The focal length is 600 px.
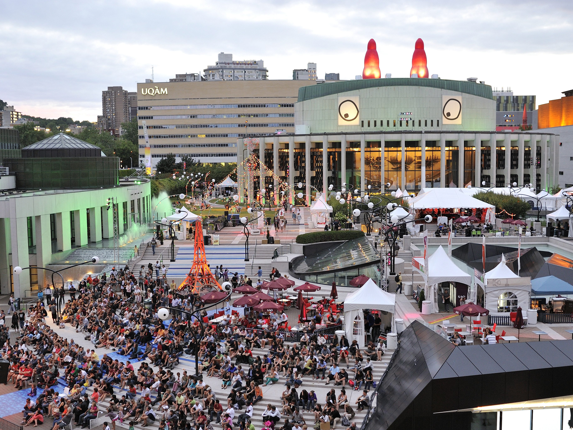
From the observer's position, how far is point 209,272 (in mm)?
37195

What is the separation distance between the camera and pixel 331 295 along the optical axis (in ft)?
107

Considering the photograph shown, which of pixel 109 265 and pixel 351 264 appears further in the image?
pixel 109 265

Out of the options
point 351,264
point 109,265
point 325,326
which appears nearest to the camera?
point 325,326

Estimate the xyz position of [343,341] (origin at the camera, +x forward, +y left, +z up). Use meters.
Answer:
(24.81, -2.35, -5.24)

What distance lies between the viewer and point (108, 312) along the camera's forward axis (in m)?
31.4

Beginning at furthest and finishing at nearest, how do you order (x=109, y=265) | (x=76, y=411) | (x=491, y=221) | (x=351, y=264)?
(x=491, y=221)
(x=109, y=265)
(x=351, y=264)
(x=76, y=411)

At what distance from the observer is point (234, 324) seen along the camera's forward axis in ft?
91.8

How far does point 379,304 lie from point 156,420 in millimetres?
10462

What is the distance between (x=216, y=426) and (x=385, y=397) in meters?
6.09

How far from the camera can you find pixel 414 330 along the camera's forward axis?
19.2 metres

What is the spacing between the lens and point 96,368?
77.5ft

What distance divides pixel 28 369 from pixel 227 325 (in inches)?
337

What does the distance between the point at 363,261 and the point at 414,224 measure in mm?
16761

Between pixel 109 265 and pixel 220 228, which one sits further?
pixel 220 228

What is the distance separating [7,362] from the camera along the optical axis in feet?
81.4

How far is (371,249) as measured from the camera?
132 ft

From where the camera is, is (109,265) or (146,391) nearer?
(146,391)

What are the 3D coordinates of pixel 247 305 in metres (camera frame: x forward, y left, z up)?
(28.77, 1.89, -4.32)

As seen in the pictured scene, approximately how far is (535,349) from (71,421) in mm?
15061

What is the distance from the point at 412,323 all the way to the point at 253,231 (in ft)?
111

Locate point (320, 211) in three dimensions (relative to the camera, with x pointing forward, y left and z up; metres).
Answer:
(58.04, -3.25, 0.34)

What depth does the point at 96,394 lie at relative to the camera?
21571 millimetres
